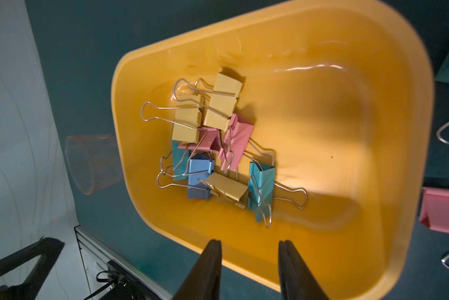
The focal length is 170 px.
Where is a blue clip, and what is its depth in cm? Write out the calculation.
Pixel: (202, 163)
Opposite edges: (197, 198), (202, 154)
Size in pixels = sqrt((202 - 197)**2 + (198 - 154)**2) = 44 px
True size ~ 5.2 cm
Distance from the camera = focal length * true size / size in pixels = 170 * 5.2 / 44 = 20.1 cm
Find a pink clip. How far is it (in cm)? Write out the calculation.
Pixel: (241, 127)
Opposite edges: (223, 139), (245, 148)
Size in pixels = sqrt((245 - 223)**2 + (148 - 139)**2) = 24 px
True size ~ 2.6 cm
Distance from the camera = focal length * true size / size in pixels = 170 * 2.6 / 24 = 18.4 cm
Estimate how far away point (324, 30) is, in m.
0.10
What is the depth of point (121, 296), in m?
0.37
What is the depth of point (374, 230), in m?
0.12
